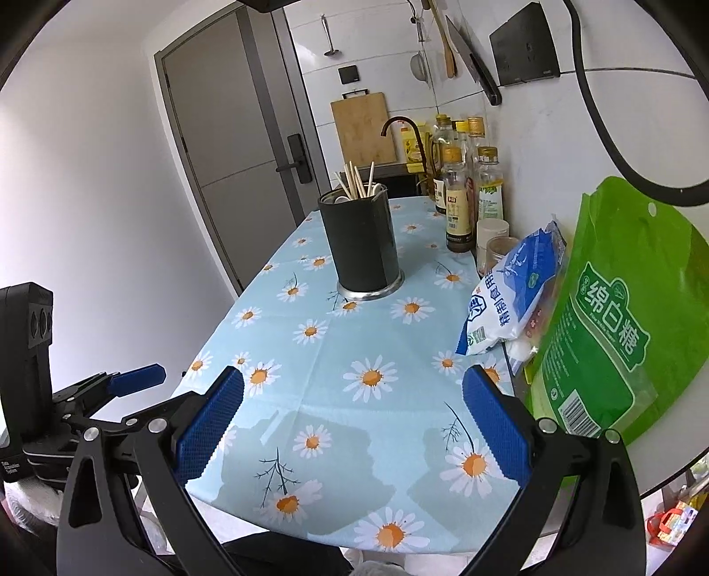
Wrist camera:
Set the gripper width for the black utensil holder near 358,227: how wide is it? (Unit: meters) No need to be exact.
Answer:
Best guess: 0.10 m.
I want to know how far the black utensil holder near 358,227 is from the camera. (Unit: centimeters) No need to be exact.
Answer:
Around 38 cm.
